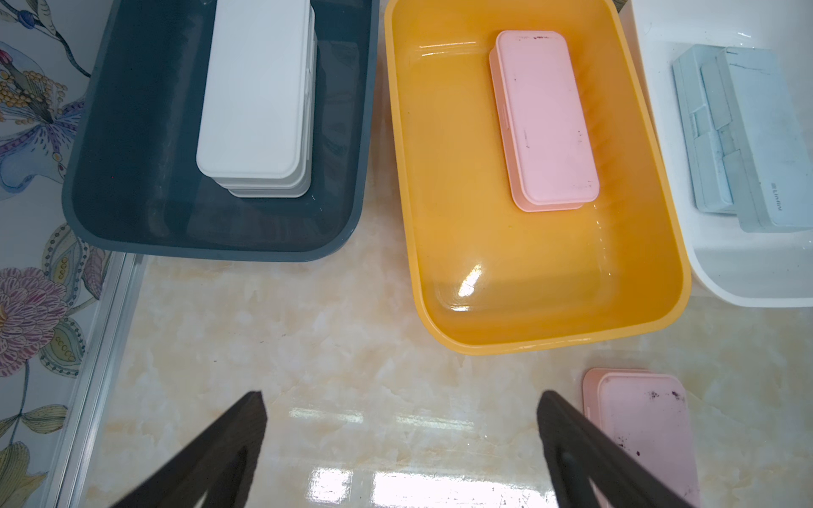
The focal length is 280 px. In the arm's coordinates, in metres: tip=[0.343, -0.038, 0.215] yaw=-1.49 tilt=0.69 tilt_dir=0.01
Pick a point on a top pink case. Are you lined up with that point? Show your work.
Top pink case: at (546, 142)
Where the gripper would land if it went straight down: (392, 346)
Gap right in the image ~ 0.166 m
Gap up in the image ~ 0.198 m
Image right, in the arm's axes = (cos(yaw), sin(yaw)) = (cos(-1.49), sin(-1.49)) = (0.081, -0.997)
Image up, in the arm's axes = (-sin(yaw), cos(yaw)) = (0.997, 0.081)
Move = gap right * image right + gap up * image up = 0.166 * (0.081, -0.997) + 0.198 * (0.997, 0.081) = (0.211, -0.149) m
Target = tip + move = (0.343, -0.038) + (0.211, -0.149) = (0.554, -0.187) m
Length of the move = sqrt(0.211**2 + (-0.149)**2) = 0.258 m
Lined up (within 0.02 m)? 0.258 >= 0.02, so no
